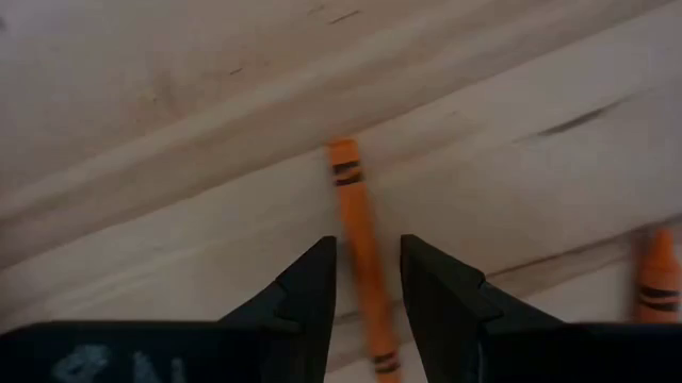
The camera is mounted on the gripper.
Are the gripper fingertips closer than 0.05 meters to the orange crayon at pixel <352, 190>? Yes.
